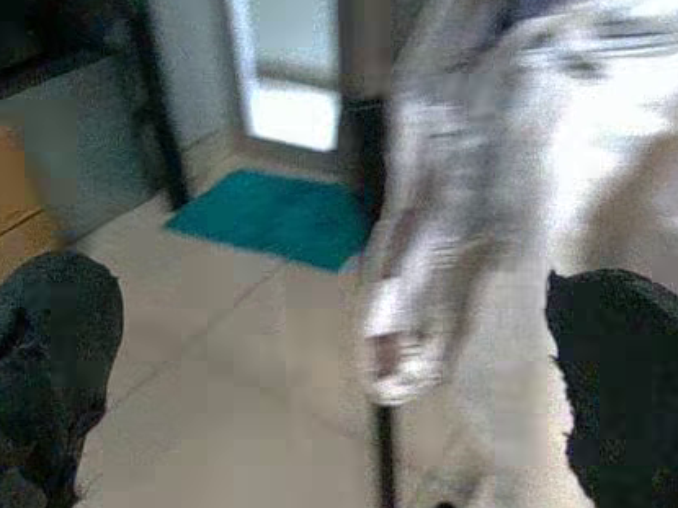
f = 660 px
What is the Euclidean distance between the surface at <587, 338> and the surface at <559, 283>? Roughly 1.0 cm.
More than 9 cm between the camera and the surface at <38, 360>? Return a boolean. false
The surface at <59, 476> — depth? Roughly 7.0 cm.
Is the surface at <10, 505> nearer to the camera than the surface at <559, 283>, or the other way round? The surface at <10, 505> is the nearer one.
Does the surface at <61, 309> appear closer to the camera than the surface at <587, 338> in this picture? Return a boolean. true
